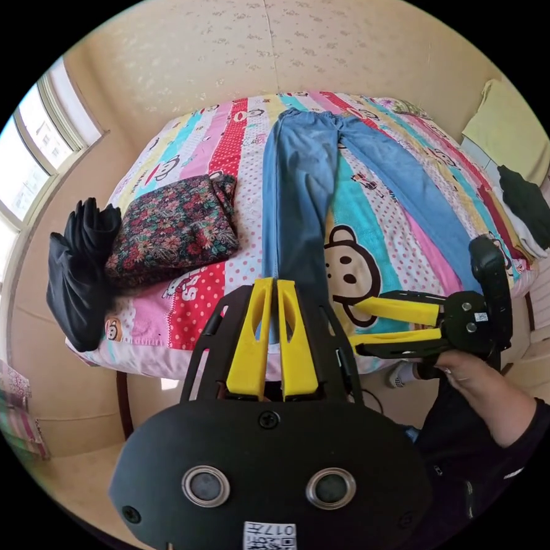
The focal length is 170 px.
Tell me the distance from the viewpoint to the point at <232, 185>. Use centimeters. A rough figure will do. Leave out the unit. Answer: 40
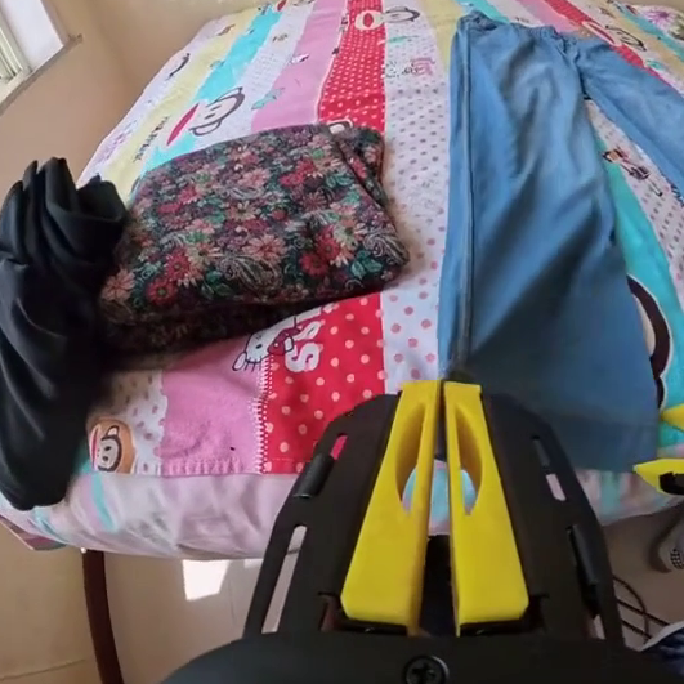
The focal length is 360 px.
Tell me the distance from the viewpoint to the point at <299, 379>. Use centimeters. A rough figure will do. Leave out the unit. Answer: 32
